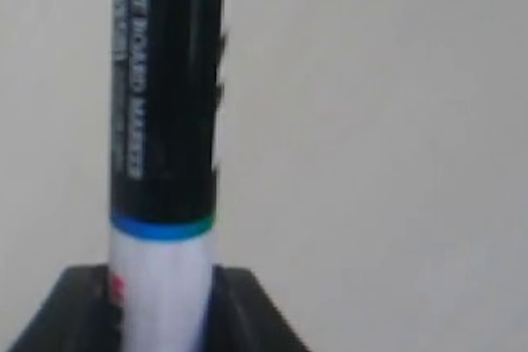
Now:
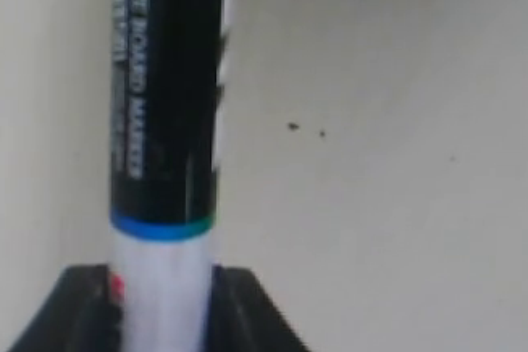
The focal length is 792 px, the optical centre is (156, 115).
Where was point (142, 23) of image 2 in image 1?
moved
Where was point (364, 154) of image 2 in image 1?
out of view
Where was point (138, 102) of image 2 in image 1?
moved
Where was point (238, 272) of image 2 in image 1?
on the gripper
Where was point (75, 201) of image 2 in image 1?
out of view
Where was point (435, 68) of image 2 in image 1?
out of view
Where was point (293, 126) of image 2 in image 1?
out of view
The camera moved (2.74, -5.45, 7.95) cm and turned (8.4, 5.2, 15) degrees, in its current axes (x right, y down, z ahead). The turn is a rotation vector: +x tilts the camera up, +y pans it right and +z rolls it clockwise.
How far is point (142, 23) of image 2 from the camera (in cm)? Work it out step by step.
Match in image 1: it moved, so can't triangulate
Depth ≈ 8.7 cm
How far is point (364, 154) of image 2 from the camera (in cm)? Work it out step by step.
Match in image 1: out of view, so can't triangulate
Depth ≈ 15.4 cm
